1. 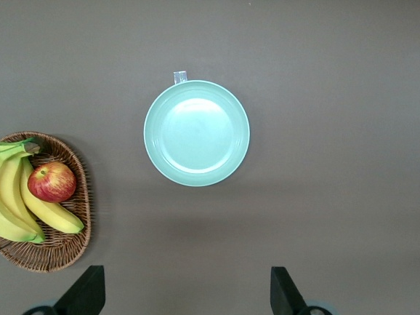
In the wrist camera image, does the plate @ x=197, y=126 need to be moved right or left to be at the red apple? Left
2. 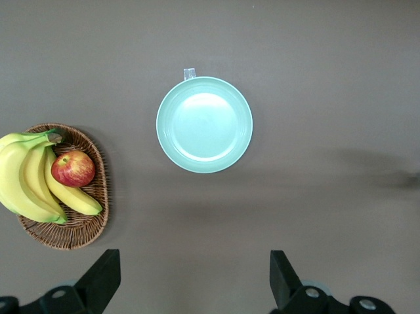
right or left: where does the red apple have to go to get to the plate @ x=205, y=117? Right
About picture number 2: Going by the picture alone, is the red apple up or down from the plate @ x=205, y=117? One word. Down
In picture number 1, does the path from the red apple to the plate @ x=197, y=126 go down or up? Up
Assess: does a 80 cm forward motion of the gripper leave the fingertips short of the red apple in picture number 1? No
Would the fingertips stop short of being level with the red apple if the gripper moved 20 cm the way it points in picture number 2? Yes
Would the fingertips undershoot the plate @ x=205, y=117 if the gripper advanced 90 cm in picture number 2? No
